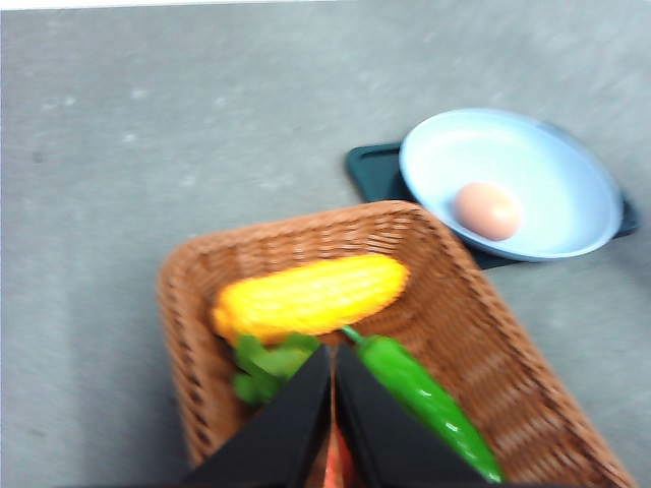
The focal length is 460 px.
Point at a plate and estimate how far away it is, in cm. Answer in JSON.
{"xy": [568, 197], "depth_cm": 46.7}
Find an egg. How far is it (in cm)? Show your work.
Location: (486, 210)
Edges: (458, 191), (517, 230)
Span in pixels = sqrt((517 - 458)**2 + (230 - 191)**2) = 71 px
Physical span ~ 6.2 cm
Distance = focal length * physical span / span in pixels = 460 * 6.2 / 71 = 40.2 cm
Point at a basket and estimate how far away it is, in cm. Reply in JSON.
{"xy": [451, 319], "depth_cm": 31.6}
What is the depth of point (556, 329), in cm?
37.1
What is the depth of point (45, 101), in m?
0.461
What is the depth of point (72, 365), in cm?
29.7
